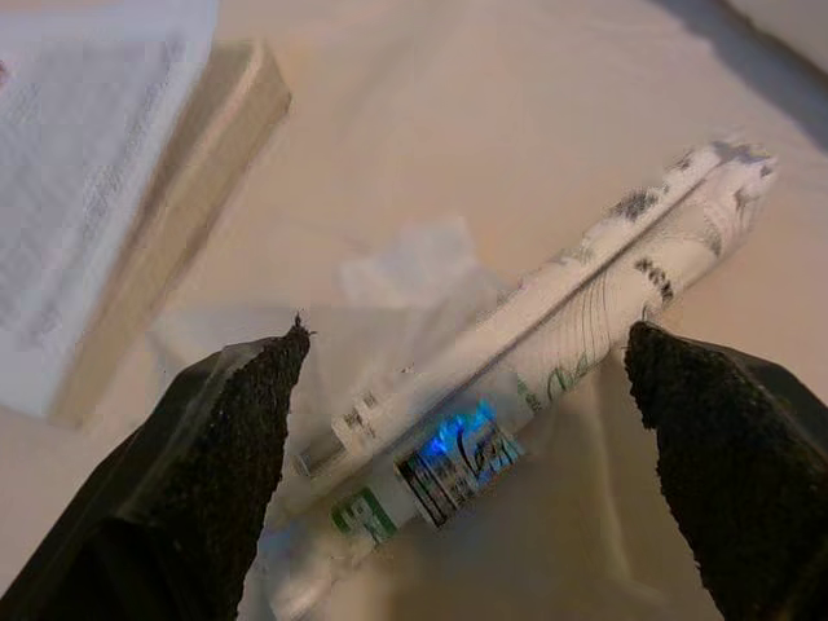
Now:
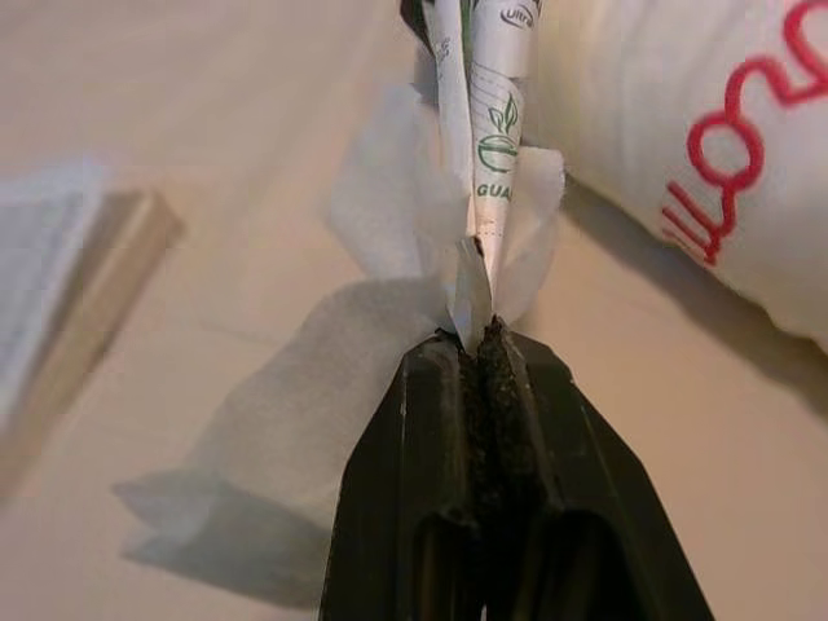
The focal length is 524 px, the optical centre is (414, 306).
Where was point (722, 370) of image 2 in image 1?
out of view
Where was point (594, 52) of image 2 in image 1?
out of view
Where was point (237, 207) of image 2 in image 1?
[376, 87]
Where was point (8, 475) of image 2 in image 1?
[84, 397]
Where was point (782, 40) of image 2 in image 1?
out of view
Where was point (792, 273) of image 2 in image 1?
out of view
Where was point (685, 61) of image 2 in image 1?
out of view
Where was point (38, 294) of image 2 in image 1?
[124, 165]
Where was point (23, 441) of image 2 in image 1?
[103, 358]
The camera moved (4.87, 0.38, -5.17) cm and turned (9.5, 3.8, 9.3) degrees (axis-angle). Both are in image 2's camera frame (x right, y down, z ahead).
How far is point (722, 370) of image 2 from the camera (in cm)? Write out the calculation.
Match in image 1: out of view, so can't triangulate
Depth: about 15.0 cm
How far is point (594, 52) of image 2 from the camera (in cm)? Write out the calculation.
Match in image 1: out of view, so can't triangulate
Depth: about 15.8 cm
